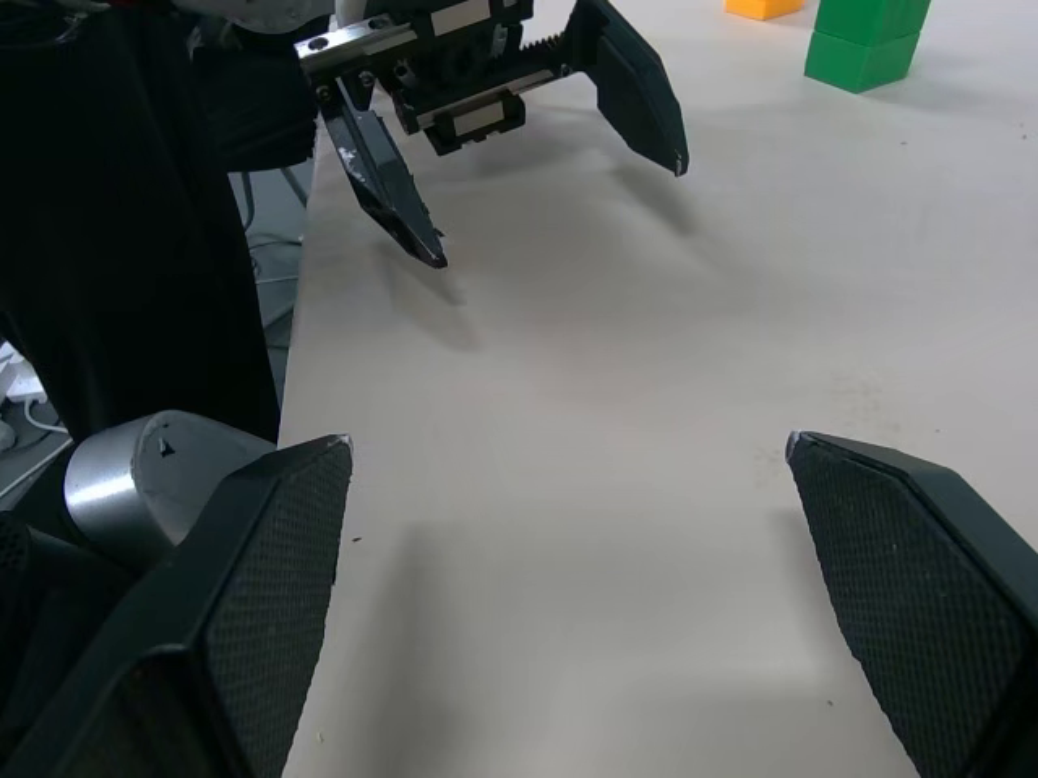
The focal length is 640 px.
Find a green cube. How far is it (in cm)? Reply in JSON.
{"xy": [866, 36], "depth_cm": 25.5}
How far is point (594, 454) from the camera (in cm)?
14.1
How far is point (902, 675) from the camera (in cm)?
7.2
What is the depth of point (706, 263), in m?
0.189
